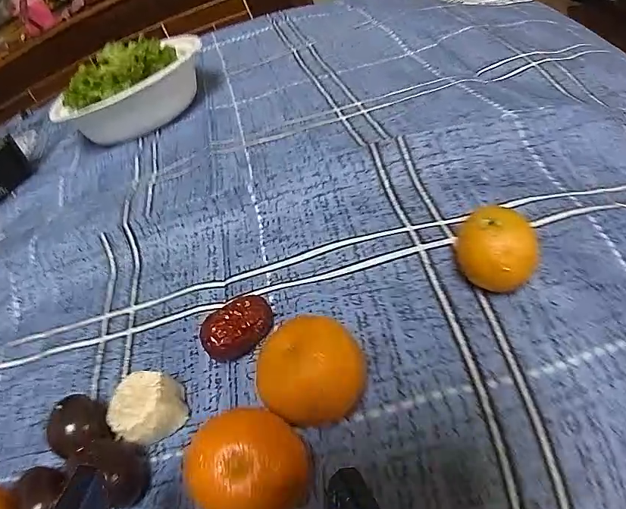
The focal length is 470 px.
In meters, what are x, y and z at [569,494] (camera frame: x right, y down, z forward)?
(0.084, 0.066, 0.114)

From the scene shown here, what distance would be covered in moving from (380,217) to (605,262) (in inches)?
4.31

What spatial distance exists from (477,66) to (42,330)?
34.7cm

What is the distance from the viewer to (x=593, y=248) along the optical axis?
7.13 inches

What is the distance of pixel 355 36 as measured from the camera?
41.4 cm

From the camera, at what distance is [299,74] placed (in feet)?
1.260

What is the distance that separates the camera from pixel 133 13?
95.8 centimetres

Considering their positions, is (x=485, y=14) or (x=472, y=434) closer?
(x=472, y=434)

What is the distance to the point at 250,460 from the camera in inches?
4.60

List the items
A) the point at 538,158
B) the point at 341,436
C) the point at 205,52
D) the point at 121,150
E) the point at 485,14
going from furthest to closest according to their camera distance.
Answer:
the point at 205,52 → the point at 485,14 → the point at 121,150 → the point at 538,158 → the point at 341,436

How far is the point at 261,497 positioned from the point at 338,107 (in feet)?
0.895

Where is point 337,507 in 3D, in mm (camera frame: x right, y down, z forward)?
(8, 58, 97)

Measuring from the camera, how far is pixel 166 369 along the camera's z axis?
0.609ft

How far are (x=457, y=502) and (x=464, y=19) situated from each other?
0.429 metres

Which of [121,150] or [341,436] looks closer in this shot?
[341,436]

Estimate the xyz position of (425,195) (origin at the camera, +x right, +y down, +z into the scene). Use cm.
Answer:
(5.7, -3.1, 23.0)

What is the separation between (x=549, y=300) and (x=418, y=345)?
0.058 meters

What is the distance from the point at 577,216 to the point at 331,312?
12.9 centimetres

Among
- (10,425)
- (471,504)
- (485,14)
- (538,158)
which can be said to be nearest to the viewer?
(471,504)

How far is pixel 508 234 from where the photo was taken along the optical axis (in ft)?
0.534

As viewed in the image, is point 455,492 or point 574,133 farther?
point 574,133

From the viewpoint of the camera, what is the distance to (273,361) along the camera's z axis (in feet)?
0.468

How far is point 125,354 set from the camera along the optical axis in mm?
197
